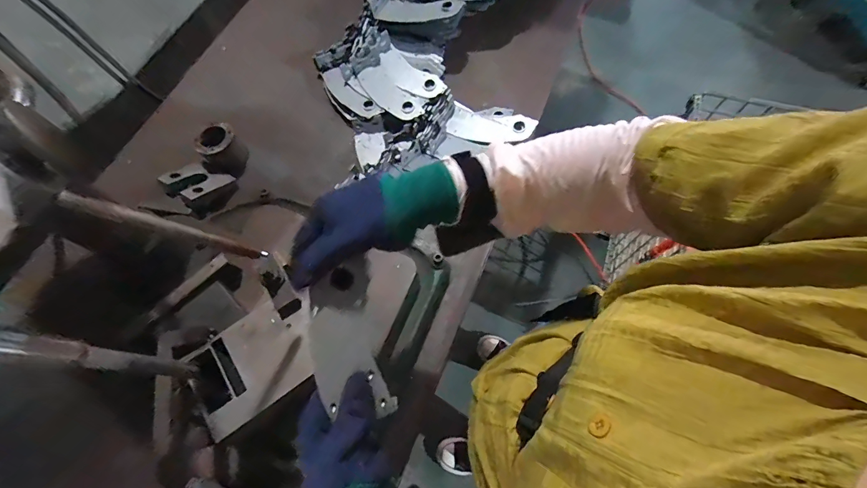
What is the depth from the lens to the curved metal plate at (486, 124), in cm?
73.6
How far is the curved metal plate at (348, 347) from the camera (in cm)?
37.0
